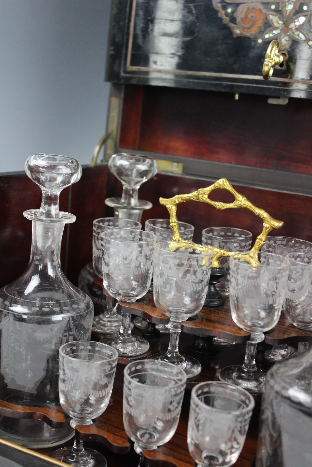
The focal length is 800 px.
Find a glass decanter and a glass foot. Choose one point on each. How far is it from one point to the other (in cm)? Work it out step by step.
Glass decanter: pixel (124, 210), depth ≈ 67.6 cm
Glass foot: pixel (182, 364), depth ≈ 55.2 cm
Gap in the image plane ≈ 11.9 cm
Depth gap = 67.6 − 55.2 = 12.4 cm
Total distance = √(gap in the image plane² + depth gap²) = √(11.9² + 12.4²) = 17.2 cm
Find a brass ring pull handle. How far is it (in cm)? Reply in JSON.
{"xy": [221, 206], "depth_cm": 58.8}
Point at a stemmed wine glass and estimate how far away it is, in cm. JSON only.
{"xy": [254, 309], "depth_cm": 52.1}
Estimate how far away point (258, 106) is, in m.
0.71
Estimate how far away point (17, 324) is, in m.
0.55
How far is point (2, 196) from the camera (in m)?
0.61
